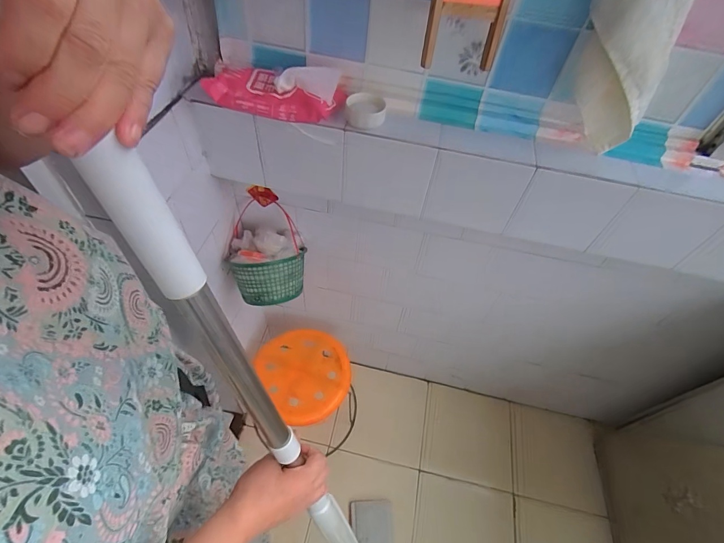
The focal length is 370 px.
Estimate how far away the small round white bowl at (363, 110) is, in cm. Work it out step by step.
Endpoints: (344, 110), (386, 110)
Physical size ≈ 6.3 cm
Size in pixels = 386 - 344 = 42 px
Depth = focal length * physical size / size in pixels = 370 * 6.3 / 42 = 55.5 cm
